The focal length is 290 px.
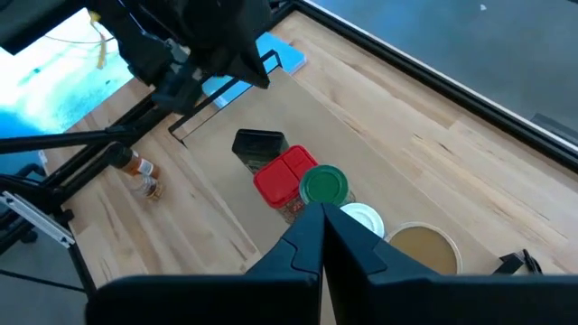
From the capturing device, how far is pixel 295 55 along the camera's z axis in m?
0.67

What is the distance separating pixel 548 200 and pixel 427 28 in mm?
1470

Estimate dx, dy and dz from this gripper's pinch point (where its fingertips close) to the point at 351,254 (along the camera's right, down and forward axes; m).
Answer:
(0.003, 0.002, -0.042)

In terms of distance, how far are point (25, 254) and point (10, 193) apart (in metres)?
1.26

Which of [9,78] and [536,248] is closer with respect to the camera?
[536,248]

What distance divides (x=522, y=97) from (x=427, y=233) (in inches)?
58.83

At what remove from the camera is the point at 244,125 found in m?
0.45

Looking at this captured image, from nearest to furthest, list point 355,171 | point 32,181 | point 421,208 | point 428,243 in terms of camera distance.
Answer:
point 428,243 → point 421,208 → point 355,171 → point 32,181

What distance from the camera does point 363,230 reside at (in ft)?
0.26

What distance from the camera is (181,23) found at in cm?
25.8

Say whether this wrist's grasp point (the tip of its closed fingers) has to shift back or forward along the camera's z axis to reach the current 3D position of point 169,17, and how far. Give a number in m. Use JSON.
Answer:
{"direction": "forward", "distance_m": 0.149}

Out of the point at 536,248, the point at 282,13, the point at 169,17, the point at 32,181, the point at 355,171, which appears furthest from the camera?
the point at 282,13

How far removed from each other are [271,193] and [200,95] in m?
0.12

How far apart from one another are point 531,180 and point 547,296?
0.55m

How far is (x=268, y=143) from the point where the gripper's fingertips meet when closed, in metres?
0.23

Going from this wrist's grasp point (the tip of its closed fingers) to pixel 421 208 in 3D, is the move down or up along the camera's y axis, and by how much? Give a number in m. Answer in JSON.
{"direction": "down", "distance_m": 0.033}

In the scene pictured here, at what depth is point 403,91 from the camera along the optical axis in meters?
0.58

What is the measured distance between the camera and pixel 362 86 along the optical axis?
0.60 metres

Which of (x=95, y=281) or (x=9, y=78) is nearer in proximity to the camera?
(x=95, y=281)

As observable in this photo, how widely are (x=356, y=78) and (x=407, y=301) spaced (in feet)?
2.03

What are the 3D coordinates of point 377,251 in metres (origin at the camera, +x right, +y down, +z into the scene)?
(0.019, 0.020, 0.067)

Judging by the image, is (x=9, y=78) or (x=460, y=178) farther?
(x=9, y=78)

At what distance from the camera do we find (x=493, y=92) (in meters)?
1.38

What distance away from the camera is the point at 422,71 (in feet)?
1.88

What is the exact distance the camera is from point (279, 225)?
1.208 ft

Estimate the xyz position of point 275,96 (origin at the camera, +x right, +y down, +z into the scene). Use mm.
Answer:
(-31, -106, 457)

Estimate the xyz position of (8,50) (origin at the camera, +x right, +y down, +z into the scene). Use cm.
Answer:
(-71.6, -28.5, 72.9)
